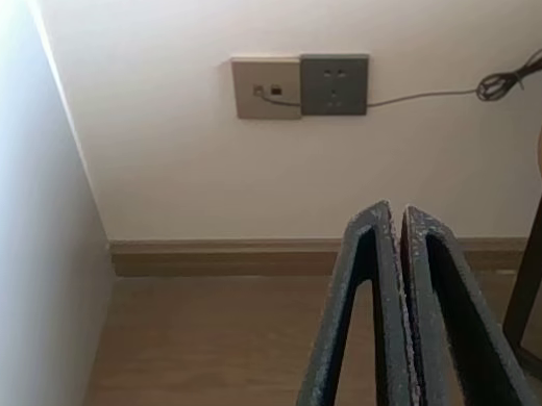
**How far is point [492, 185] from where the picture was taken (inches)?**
40.6 inches

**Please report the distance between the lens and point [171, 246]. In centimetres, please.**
116.3 centimetres

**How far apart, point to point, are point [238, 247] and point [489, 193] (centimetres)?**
42.1 centimetres

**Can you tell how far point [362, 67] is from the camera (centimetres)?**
89.5 centimetres

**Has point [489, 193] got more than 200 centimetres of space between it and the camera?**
No

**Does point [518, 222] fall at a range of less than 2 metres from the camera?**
Yes

